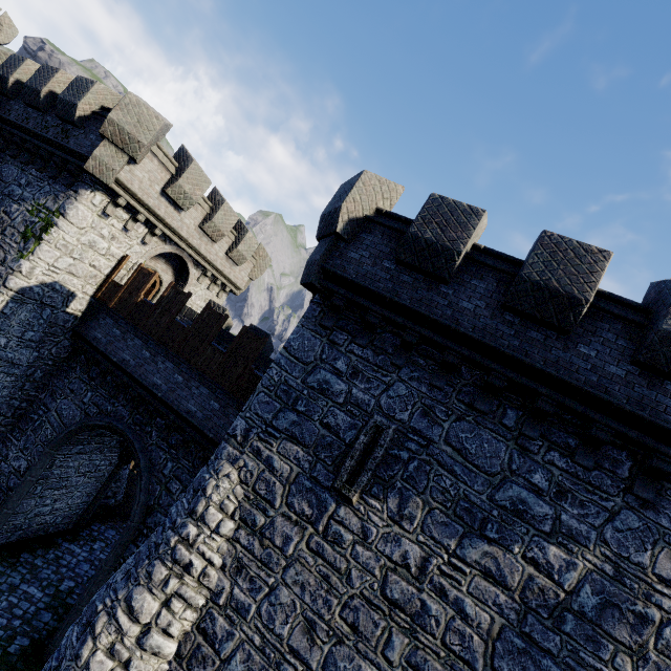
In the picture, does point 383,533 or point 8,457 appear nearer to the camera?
point 383,533

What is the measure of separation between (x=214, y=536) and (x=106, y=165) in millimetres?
12800

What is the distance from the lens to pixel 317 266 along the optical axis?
8.50 meters

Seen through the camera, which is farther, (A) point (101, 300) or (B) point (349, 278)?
(A) point (101, 300)

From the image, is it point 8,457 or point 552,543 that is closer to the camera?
point 552,543

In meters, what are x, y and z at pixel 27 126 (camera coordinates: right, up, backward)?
(-12.37, 8.41, -13.48)

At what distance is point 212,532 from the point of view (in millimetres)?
7520

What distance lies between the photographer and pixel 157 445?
40.0 ft

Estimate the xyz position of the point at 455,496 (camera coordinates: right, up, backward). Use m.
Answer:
(2.44, -3.27, -6.82)

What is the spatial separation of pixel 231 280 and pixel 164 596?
15928 millimetres

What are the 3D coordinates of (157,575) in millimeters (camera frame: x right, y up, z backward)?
(-3849, -5188, -7266)

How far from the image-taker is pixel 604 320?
22.2 feet

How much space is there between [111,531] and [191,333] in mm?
12801

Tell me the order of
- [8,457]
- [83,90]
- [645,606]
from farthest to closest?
[8,457] > [83,90] > [645,606]

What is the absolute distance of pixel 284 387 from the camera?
8.33 meters

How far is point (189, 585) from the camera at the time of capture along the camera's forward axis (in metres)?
7.27

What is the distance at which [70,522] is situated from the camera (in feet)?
51.6

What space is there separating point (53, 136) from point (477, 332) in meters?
16.9

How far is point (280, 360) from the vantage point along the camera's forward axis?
28.2ft

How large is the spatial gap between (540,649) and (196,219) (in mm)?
18283

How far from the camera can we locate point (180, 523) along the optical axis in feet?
25.1

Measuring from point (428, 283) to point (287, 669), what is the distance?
332 inches

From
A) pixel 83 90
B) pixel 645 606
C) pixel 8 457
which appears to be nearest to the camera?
pixel 645 606
